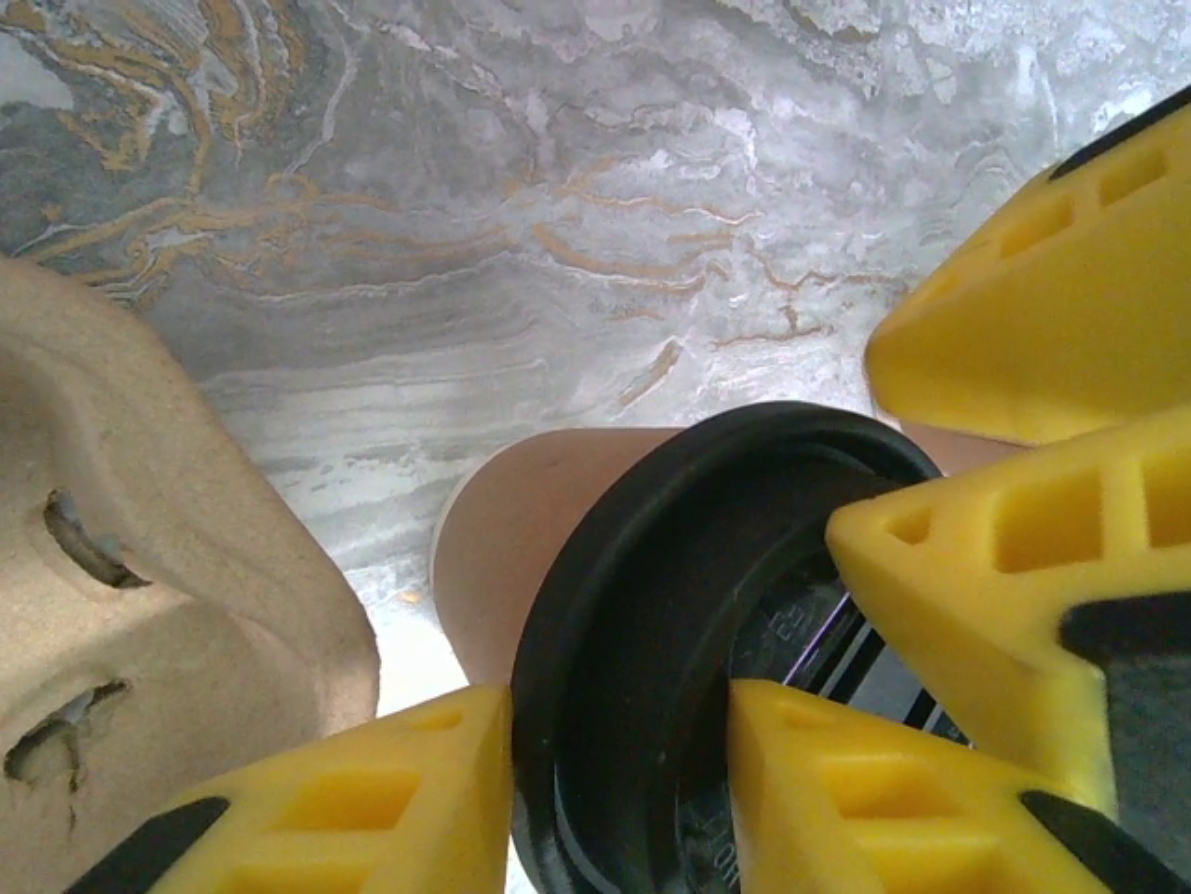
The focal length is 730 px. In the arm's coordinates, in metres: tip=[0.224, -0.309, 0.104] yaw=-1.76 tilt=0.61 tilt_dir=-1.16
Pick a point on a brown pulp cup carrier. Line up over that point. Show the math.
Brown pulp cup carrier: at (183, 634)
Where the gripper would land: (614, 723)
Offset right in the image: about -0.049 m
Offset up in the image: about -0.004 m
Image right, in the arm's axes = (cos(yaw), sin(yaw)) = (cos(-1.76), sin(-1.76)) = (-0.188, -0.982)
Image up, in the arm's axes = (-sin(yaw), cos(yaw)) = (0.982, -0.188)
Move = offset right * image right + offset up * image up = -0.049 * (-0.188, -0.982) + (-0.004) * (0.982, -0.188) = (0.005, 0.049) m
Goal = tip + move = (0.224, -0.309) + (0.005, 0.049) = (0.229, -0.260) m
Distance to move = sqrt(0.005^2 + 0.049^2) = 0.049 m
Lined up already (within 0.02 m)? 0.049 >= 0.02, so no
